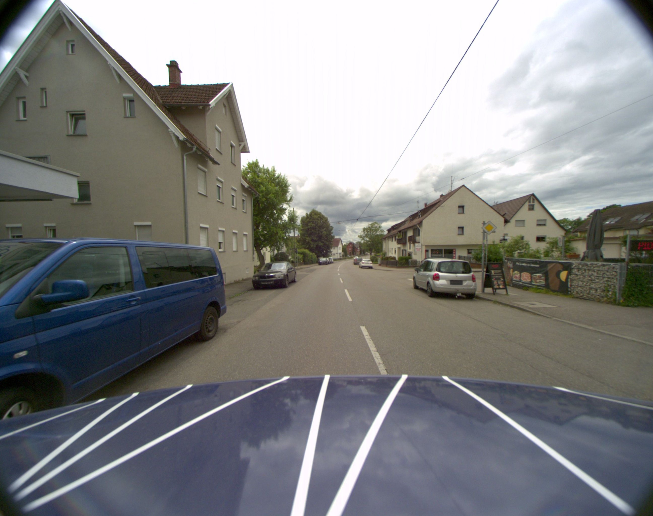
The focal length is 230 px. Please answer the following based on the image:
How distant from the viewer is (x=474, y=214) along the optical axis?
29.6m

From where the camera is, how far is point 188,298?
13.0 feet

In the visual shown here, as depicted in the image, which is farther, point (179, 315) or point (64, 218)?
point (64, 218)

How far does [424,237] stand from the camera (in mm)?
30504

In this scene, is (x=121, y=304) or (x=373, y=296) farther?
(x=373, y=296)

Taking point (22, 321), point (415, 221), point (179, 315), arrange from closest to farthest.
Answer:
point (22, 321), point (179, 315), point (415, 221)

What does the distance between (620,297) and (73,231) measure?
2034cm

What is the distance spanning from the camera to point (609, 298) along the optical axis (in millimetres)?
6998

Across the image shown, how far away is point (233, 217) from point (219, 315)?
38.8 ft

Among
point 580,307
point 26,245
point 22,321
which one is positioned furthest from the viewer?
point 26,245

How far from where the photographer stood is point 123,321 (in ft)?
8.90

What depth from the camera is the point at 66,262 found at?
2.29 m

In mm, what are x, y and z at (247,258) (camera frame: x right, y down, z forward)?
(-6265, -140, 17853)

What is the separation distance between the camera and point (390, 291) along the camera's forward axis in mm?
11731

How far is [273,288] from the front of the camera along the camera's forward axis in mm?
13582

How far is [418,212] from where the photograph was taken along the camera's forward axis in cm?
3512

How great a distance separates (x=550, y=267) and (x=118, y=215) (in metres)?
18.0

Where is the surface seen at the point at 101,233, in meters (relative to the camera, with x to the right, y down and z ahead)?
(-10.06, -1.18, 10.19)

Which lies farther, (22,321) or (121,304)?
(121,304)

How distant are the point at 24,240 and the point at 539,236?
57172 mm

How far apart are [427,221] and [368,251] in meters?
44.8

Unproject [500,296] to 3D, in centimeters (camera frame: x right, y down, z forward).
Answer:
(708, 149, 940)

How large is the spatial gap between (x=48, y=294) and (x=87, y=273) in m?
0.66
